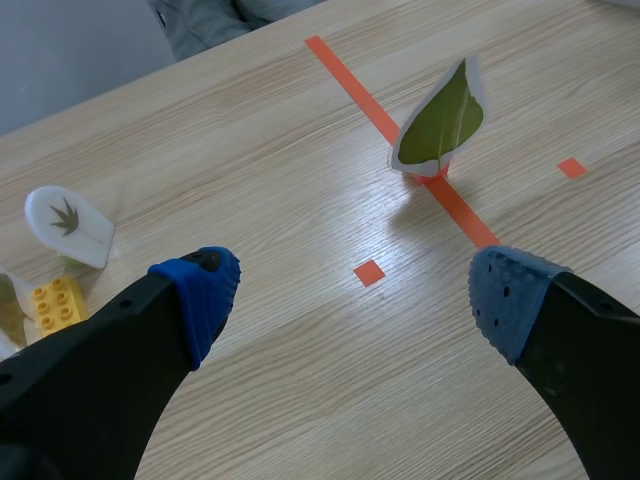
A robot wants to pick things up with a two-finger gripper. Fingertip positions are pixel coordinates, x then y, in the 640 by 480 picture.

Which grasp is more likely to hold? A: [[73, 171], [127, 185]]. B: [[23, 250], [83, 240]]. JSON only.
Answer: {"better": "B", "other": "misses"}

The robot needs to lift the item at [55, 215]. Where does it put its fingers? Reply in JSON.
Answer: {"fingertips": [[48, 263], [70, 181]]}

